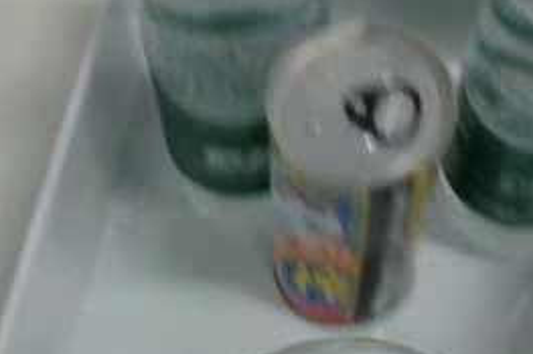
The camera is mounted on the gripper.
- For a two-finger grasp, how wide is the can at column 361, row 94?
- About 1.8 in across.
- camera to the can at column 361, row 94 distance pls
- Maybe 13.4 in.
